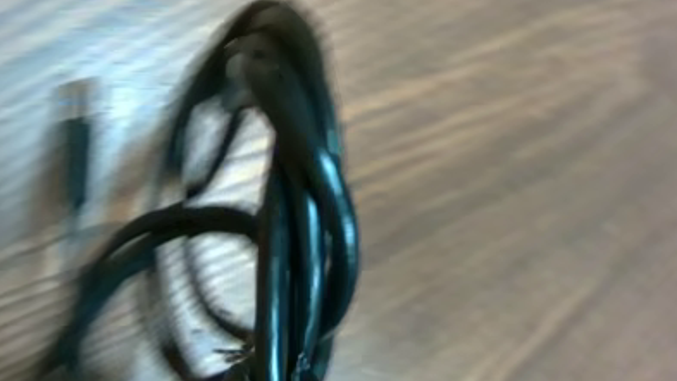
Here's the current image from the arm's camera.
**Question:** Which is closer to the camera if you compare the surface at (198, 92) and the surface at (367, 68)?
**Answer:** The surface at (198, 92)

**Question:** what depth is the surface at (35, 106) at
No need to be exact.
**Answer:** Roughly 227 mm

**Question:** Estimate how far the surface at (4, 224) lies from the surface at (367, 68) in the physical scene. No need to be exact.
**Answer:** Roughly 193 mm

